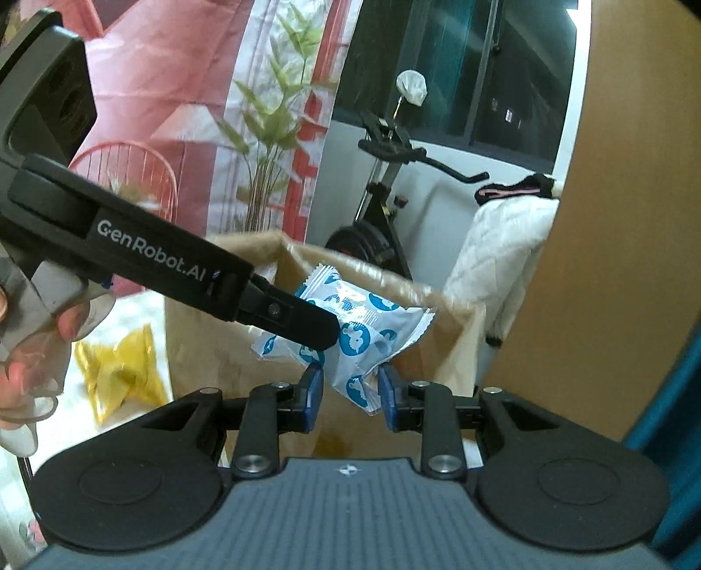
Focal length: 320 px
[request] Say which is more distant from the camera: the spot at pixel (540, 336) or the spot at pixel (148, 294).
[reply] spot at pixel (148, 294)
[request] please estimate depth for the spot at pixel (579, 127)
Use mm.
[reply] 403
[request] If you measured straight from the spot at pixel (579, 127) to the spot at pixel (293, 177) with a ruler, what would you get, in mm?
[reply] 942
[request] What depth does the camera see the spot at pixel (531, 484) at, in mm?
[reply] 45
[request] Which one is less deep in the scene, the spot at pixel (542, 293) or the spot at pixel (430, 155)?
[reply] spot at pixel (542, 293)
